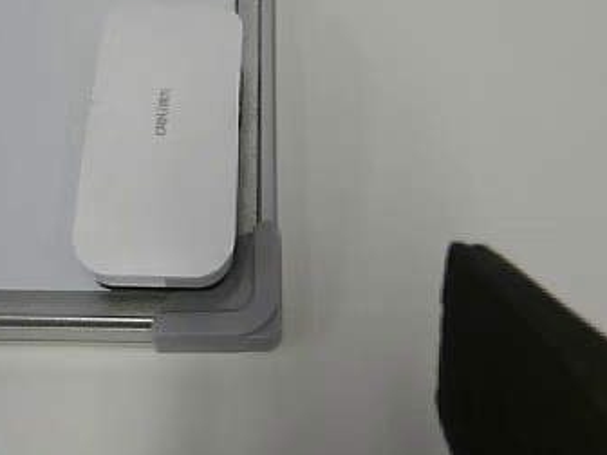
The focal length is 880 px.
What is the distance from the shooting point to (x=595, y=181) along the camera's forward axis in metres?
0.378

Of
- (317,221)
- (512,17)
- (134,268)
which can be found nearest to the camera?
(134,268)

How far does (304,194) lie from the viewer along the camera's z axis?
37.0 centimetres

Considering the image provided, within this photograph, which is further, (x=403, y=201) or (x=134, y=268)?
(x=403, y=201)

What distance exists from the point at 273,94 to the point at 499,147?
0.323 ft

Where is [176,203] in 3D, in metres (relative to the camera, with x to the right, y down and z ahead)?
(-0.046, -0.009, 0.320)

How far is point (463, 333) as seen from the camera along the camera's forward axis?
11.4 centimetres

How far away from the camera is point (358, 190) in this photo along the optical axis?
0.372 metres

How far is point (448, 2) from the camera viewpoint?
0.424 meters

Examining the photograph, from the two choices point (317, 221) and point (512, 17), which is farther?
point (512, 17)

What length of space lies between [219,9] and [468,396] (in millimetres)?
287

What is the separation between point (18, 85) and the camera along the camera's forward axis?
387mm

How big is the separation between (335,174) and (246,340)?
0.279ft

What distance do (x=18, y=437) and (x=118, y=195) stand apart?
0.302 ft

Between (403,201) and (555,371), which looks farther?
(403,201)

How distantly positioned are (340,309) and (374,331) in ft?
0.049

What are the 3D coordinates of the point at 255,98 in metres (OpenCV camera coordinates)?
(-0.021, -0.056, 0.385)

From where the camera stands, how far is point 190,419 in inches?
12.78

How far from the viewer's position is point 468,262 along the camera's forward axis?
115 mm

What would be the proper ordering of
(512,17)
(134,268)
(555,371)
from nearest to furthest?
(555,371), (134,268), (512,17)

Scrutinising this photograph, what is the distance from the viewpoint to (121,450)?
12.53 inches

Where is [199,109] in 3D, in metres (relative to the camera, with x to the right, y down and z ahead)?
(-0.040, -0.046, 0.341)

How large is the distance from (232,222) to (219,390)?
0.062 metres
